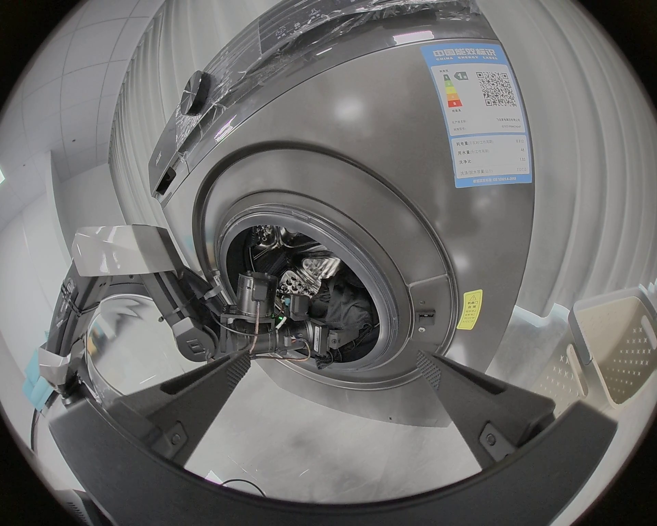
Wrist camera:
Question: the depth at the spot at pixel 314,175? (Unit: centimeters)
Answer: Around 15.3 centimeters.

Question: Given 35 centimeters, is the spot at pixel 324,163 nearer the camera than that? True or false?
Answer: True.

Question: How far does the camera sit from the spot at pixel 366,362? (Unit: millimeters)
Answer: Around 271 millimeters.

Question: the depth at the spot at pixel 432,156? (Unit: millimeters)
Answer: Around 105 millimeters.

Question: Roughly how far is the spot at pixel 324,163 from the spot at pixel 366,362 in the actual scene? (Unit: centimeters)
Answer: Around 29.0 centimeters.

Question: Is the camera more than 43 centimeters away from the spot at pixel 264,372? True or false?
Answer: True.

